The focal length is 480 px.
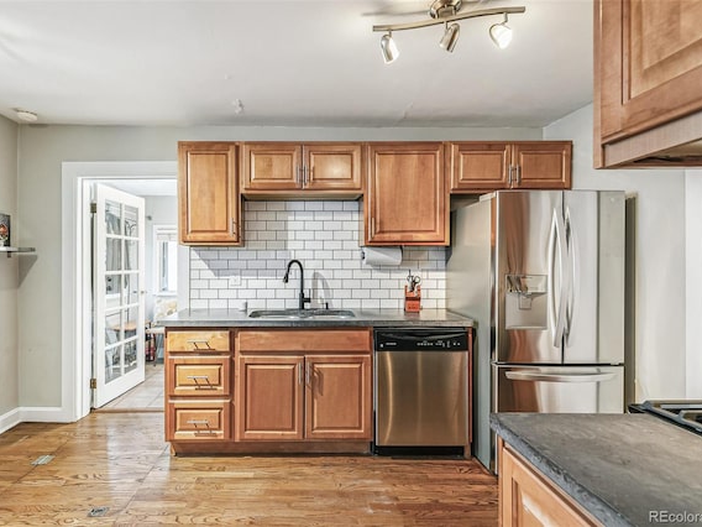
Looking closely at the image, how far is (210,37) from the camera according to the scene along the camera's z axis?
233 centimetres

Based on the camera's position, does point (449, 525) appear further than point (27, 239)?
No

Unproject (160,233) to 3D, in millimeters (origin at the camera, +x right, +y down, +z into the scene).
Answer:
(-2918, -462, 7214)

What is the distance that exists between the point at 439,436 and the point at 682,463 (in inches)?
92.2

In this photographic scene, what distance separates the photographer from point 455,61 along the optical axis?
2.63 meters

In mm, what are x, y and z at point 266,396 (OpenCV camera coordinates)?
(-563, 881, 3159)

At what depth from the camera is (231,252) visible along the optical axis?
12.5ft

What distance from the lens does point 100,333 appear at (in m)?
4.08

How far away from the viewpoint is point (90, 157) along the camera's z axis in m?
3.76

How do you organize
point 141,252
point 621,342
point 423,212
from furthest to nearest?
point 141,252 > point 423,212 > point 621,342

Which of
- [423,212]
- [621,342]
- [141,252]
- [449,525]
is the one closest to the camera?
[449,525]

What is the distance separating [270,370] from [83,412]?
1.88m

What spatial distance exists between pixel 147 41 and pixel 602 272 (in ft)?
9.20

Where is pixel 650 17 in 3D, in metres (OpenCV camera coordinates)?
(0.52, -0.42, 0.85)

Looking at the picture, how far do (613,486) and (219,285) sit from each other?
10.9ft

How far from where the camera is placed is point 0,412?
3522 millimetres

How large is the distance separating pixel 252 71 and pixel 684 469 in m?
2.64

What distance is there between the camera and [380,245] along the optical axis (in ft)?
11.6

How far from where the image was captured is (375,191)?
346 centimetres

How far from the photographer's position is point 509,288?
287 centimetres

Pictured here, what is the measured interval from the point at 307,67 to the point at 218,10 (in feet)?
2.26

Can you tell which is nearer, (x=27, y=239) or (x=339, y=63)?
(x=339, y=63)

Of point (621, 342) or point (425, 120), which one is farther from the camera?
point (425, 120)
